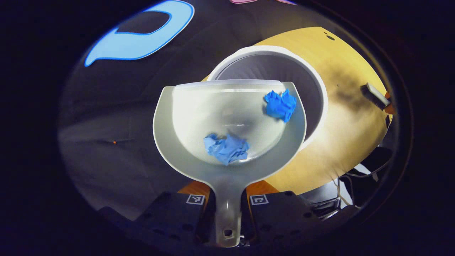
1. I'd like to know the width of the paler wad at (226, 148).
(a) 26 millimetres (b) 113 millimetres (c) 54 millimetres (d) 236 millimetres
(c)
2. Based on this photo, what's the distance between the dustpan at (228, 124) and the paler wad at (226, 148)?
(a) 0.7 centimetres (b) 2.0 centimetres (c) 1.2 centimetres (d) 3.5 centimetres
(d)
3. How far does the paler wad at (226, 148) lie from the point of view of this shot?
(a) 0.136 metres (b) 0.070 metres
(a)
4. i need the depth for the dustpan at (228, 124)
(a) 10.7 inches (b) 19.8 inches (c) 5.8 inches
(c)
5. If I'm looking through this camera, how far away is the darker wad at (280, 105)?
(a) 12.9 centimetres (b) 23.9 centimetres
(a)
